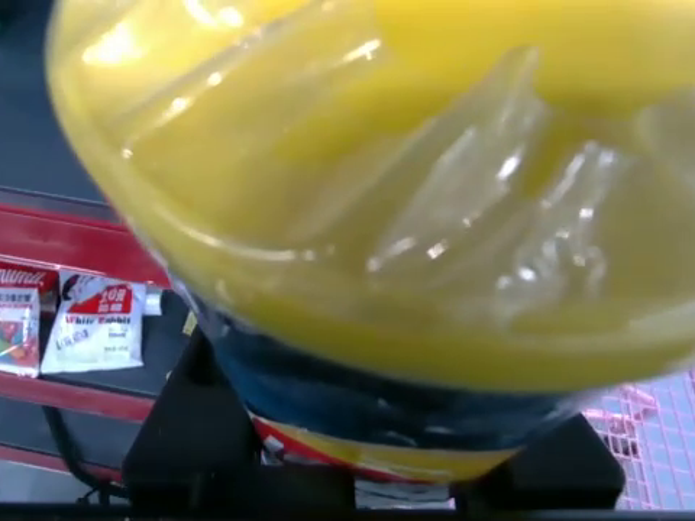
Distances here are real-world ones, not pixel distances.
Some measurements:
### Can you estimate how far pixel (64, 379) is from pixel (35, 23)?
About 45.3 cm

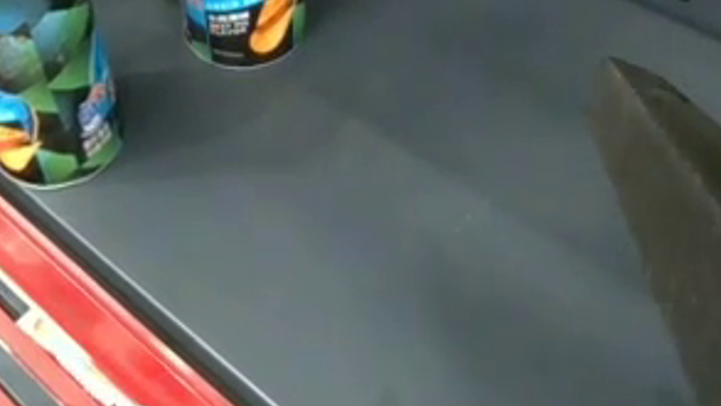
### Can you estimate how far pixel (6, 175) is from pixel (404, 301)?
About 18.9 cm

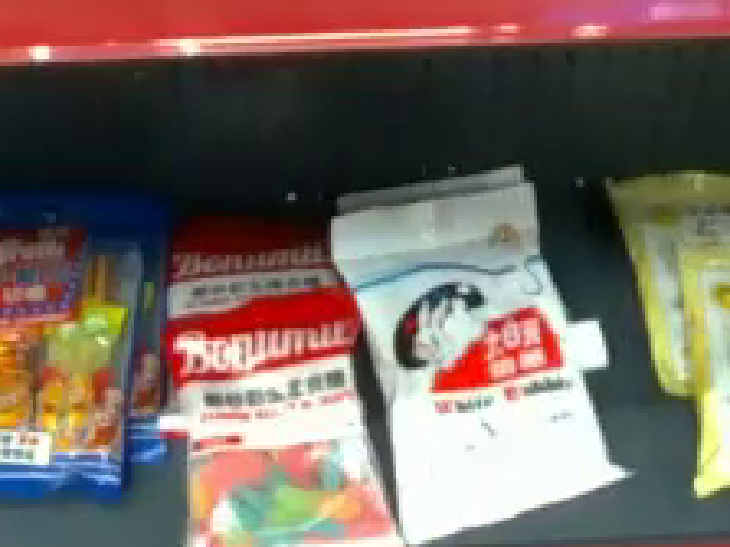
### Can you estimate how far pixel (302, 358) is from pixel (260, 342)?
About 3.0 cm

